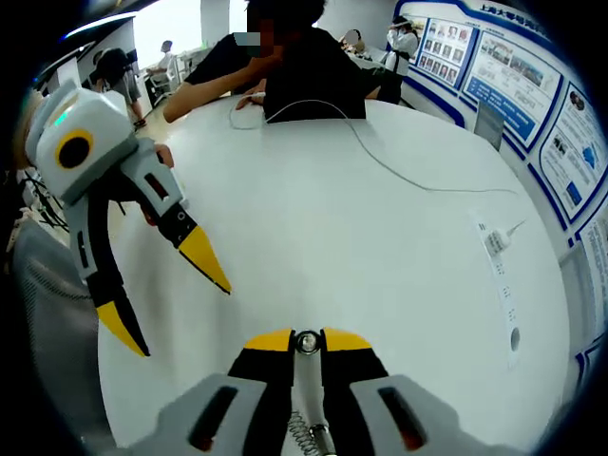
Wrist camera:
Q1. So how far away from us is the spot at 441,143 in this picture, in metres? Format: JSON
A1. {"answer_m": 0.398}

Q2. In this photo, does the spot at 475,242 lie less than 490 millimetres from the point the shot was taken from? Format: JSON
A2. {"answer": true}

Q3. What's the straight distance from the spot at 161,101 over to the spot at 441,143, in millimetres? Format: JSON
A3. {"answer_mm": 4207}

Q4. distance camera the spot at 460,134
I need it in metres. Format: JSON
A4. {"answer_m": 0.490}

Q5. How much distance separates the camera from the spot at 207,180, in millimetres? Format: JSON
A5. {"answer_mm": 253}

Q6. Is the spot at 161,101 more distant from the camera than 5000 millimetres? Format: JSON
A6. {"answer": false}

